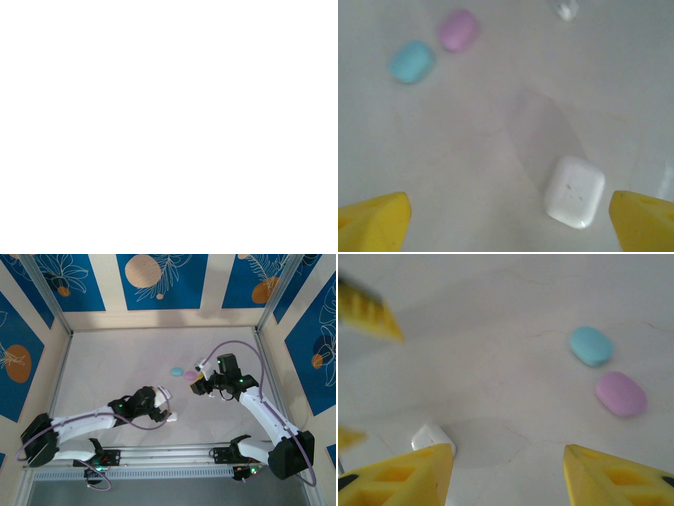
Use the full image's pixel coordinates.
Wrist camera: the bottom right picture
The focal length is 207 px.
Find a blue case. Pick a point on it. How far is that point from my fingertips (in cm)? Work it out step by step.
Where the fingertips would meet: at (507, 454), depth: about 9.4 cm
Blue case: at (592, 345), depth: about 27.2 cm
Forward = object depth - fingertip depth = 27.2 - 9.4 = 17.8 cm
Right of the fingertips: about 11.5 cm
Down from the fingertips: about -7.8 cm
Straight-line distance = sqrt(forward^2 + right^2 + down^2) = sqrt(17.8^2 + 11.5^2 + (-7.8)^2) = 22.6 cm
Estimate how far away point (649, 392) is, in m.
0.262
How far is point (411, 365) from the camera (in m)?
0.344
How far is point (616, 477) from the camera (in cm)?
7.1
